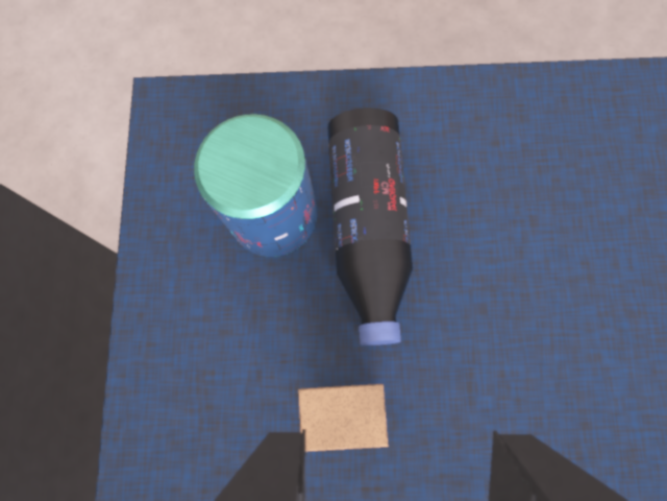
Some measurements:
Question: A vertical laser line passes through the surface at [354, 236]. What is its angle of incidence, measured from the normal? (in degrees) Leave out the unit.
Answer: 27

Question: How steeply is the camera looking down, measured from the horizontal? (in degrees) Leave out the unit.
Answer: 75

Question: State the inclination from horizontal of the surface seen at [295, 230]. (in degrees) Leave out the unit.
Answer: 90

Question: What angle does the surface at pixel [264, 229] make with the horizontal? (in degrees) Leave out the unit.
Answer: 90

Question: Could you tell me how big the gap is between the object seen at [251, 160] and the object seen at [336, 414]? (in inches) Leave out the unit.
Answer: 4.4

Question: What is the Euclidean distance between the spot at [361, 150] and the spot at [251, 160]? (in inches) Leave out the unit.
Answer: 3.7

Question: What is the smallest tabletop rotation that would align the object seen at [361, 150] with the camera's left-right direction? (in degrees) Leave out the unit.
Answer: 87

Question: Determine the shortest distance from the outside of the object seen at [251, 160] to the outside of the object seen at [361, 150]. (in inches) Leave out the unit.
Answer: 0.5

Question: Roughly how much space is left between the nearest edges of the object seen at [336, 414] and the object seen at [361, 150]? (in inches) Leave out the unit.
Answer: 1.3

